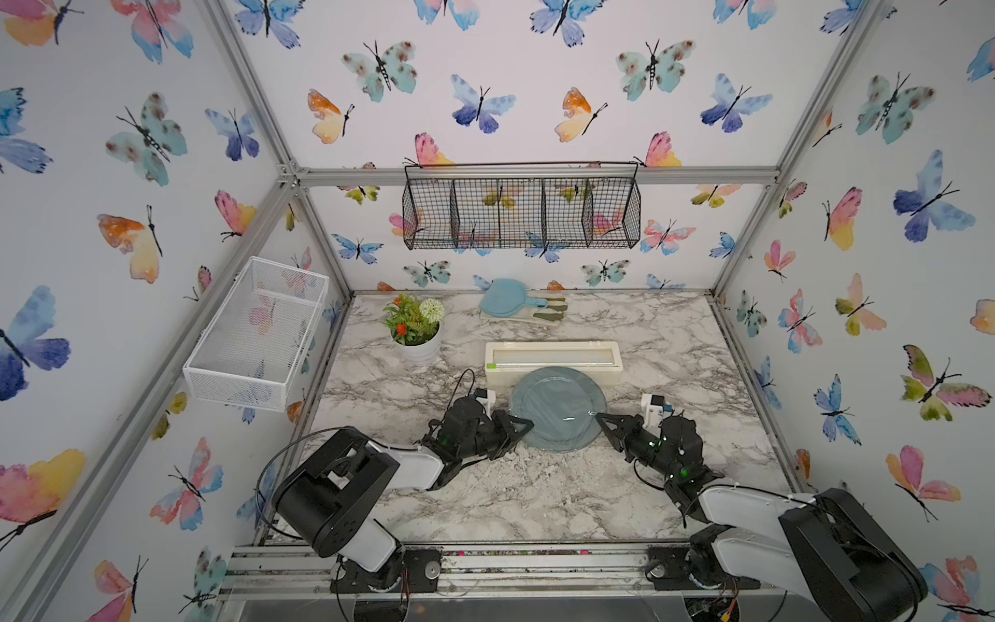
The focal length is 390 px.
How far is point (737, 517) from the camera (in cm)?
57.3
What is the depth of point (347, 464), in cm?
51.3
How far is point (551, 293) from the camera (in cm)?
124.9
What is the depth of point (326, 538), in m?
0.430
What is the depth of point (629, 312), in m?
1.183
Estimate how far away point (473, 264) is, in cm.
119.0
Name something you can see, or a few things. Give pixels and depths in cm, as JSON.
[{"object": "white pot with plant", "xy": [414, 327], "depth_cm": 94.9}, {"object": "aluminium base rail", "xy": [506, 569], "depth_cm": 76.7}]
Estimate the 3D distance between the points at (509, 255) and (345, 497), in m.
0.852
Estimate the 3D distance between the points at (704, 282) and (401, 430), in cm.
101.1
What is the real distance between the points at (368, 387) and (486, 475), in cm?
39.1
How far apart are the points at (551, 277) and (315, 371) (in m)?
0.746
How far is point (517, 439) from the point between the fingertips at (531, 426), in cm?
7.7
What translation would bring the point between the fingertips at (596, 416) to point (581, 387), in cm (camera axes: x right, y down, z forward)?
-2.2, -5.6, 5.6
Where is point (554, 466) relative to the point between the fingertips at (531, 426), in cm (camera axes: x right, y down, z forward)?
5.3, 9.5, 1.9
